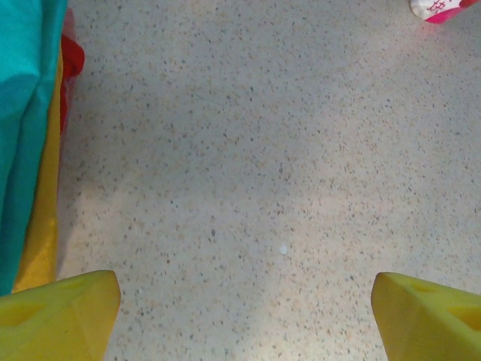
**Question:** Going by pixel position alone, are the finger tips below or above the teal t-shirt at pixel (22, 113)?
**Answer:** The finger tips appear below the teal t-shirt at pixel (22, 113) in the 2D image.

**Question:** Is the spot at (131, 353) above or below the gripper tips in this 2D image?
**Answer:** In the 2D image, the spot at (131, 353) is below the gripper tips.

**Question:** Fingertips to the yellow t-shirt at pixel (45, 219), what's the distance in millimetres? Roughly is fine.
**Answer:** It's 126 millimetres.

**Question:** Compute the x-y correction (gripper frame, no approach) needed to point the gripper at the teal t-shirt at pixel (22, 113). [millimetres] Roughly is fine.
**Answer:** 111 millimetres to the left and 37 millimetres up.

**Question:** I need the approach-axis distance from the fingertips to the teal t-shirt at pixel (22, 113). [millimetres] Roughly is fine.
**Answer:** 74 millimetres.

